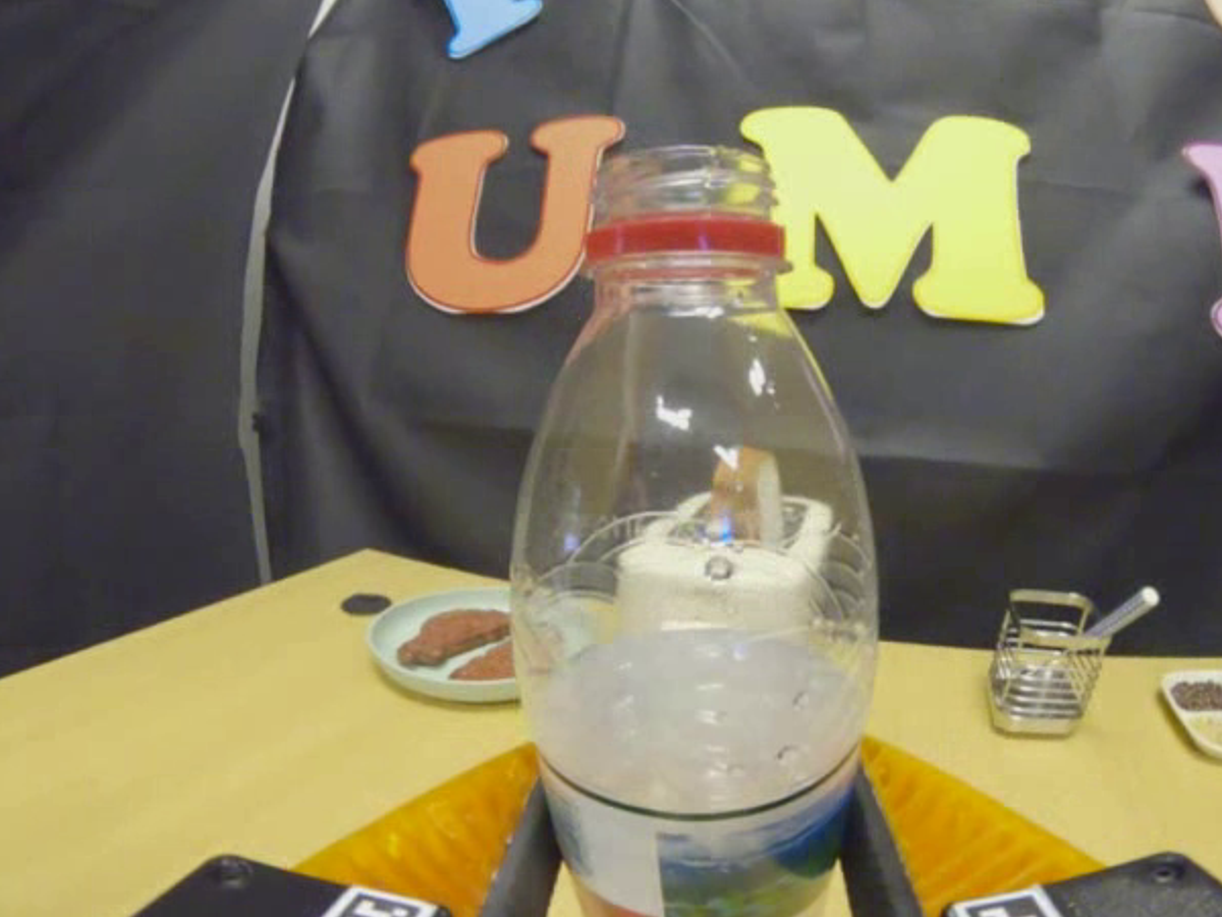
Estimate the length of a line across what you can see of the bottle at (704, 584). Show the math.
True size ≈ 5.7 cm
Opposite edges: (513, 599), (874, 571)
Apparent size = sqrt((874 - 513)^2 + (599 - 571)^2) = 362 px
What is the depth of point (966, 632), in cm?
68.1
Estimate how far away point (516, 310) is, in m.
0.80
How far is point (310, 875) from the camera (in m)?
0.08
